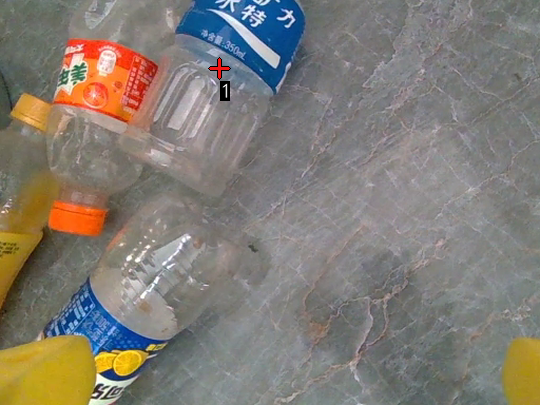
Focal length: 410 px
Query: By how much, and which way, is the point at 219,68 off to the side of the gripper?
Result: 41 mm to the left
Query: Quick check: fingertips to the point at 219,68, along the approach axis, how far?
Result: 158 mm
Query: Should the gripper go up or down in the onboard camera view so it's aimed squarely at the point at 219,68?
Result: up
